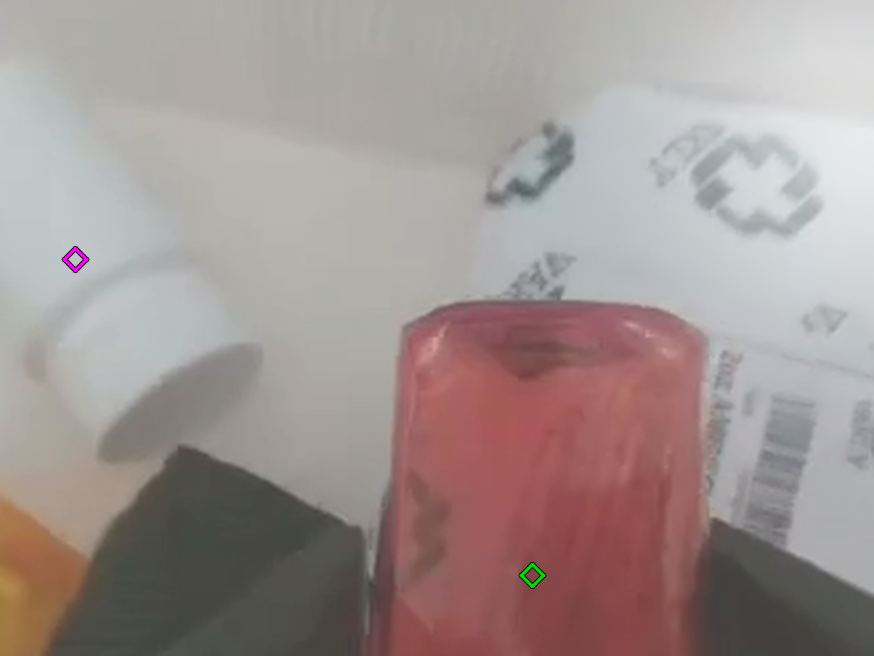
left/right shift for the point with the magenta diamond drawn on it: left: 9.5 cm
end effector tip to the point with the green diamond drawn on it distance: 2.4 cm
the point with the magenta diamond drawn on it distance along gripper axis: 10.2 cm
